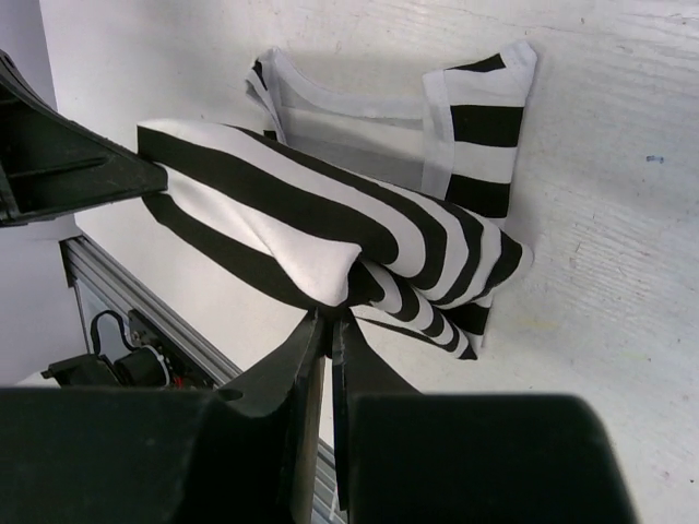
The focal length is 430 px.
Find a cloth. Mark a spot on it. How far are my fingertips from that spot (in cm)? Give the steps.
Where the fingertips would meet: pixel (331, 316), depth: about 14.9 cm
Cloth: pixel (317, 234), depth: about 16.5 cm
Ahead = object depth - fingertip depth = 16.5 - 14.9 = 1.6 cm
Right of the fingertips: about -0.6 cm
Down from the fingertips: about -3.0 cm
Straight-line distance = sqrt(ahead^2 + right^2 + down^2) = sqrt(1.6^2 + (-0.6)^2 + (-3.0)^2) = 3.5 cm
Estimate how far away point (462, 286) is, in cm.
20.3
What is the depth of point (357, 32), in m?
0.266
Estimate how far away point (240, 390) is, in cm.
7.6
